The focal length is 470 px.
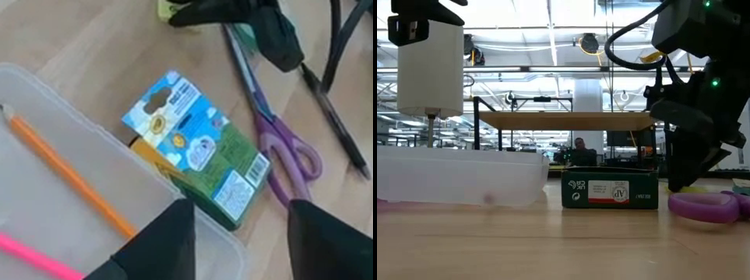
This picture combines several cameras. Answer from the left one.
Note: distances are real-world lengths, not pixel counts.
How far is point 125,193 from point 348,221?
9.39 inches

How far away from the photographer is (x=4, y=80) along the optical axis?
294 mm

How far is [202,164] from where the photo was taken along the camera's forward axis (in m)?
0.345

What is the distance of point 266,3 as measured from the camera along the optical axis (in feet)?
1.154

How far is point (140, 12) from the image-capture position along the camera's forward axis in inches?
16.13

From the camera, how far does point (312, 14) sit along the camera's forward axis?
0.553 metres

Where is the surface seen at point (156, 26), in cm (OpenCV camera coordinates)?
(-2.6, -9.9, 41.4)

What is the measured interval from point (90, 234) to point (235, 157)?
12.5cm

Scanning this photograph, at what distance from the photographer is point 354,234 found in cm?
8.5

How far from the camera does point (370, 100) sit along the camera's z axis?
1.810ft

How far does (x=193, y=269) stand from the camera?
0.098 meters

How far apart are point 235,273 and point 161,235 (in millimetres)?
258

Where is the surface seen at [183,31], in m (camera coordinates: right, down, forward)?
(-0.002, -0.099, 0.429)

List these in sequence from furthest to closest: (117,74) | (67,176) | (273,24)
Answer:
1. (117,74)
2. (273,24)
3. (67,176)

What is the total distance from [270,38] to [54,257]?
208 millimetres

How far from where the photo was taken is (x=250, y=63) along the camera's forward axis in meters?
0.462

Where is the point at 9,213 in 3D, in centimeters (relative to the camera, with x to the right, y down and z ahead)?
(-10.8, 4.5, 28.9)

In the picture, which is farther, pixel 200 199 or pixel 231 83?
pixel 231 83

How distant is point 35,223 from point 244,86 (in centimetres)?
23.5

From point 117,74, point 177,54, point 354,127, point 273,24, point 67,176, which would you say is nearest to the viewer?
point 67,176

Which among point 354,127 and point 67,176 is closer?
point 67,176

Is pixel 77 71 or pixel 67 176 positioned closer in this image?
pixel 67 176

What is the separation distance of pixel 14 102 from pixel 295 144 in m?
0.253
